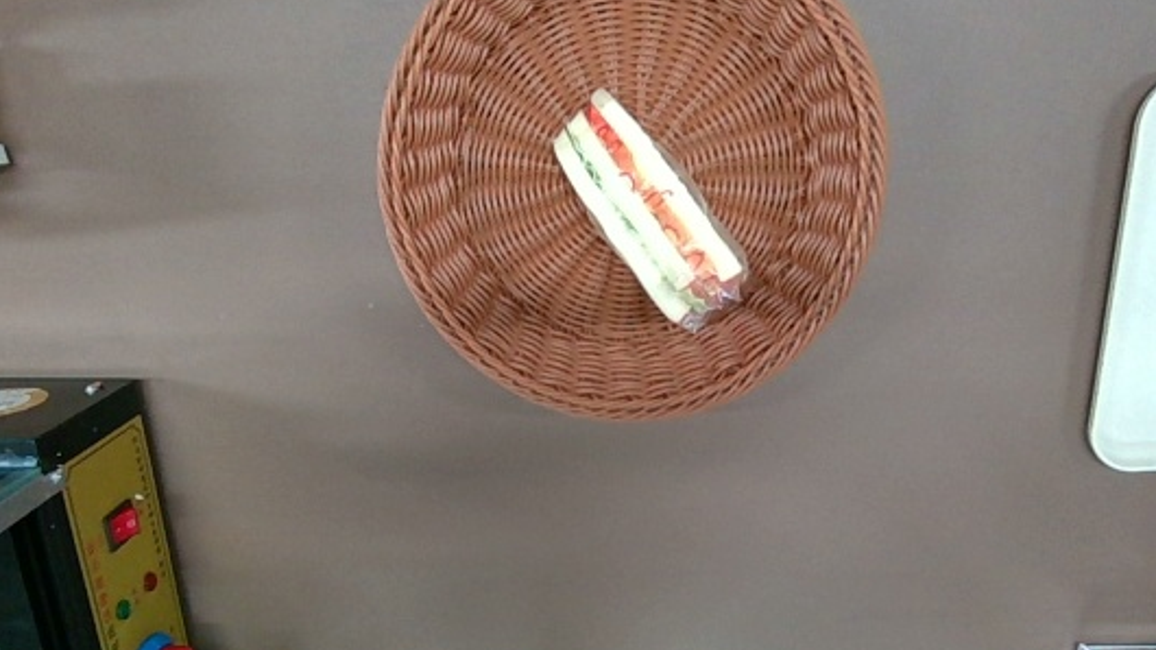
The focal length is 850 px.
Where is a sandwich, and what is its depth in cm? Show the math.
Location: (648, 208)
Edges: (606, 240), (685, 182)
Size in the image = sqrt((685 - 606)^2 + (240 - 182)^2) = 98 px
Actual size: about 5.2 cm
Depth = focal length * actual size / size in the image = 850 * 5.2 / 98 = 45.1 cm
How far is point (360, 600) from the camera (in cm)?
65.6
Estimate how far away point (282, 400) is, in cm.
59.9
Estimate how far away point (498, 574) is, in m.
0.645
